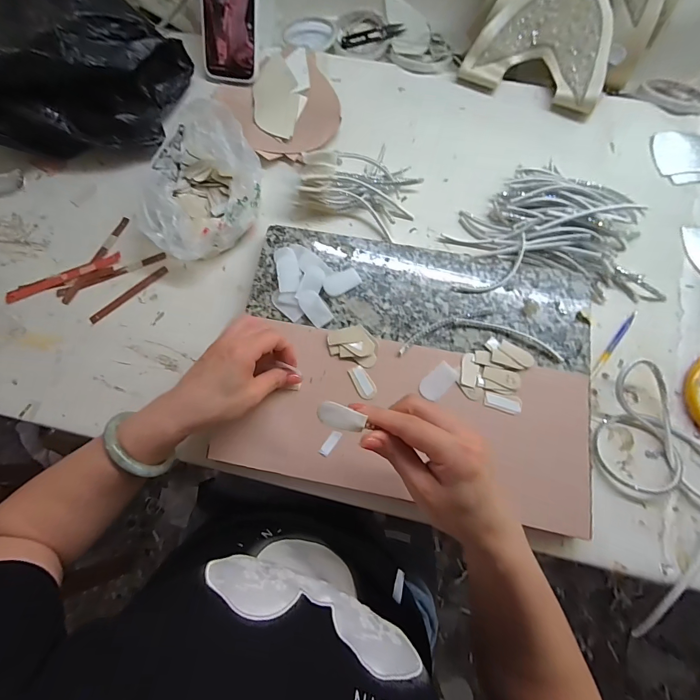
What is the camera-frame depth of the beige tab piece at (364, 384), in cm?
39.2
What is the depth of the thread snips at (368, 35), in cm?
57.0
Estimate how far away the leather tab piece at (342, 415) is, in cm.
28.0
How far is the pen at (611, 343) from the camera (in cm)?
41.8
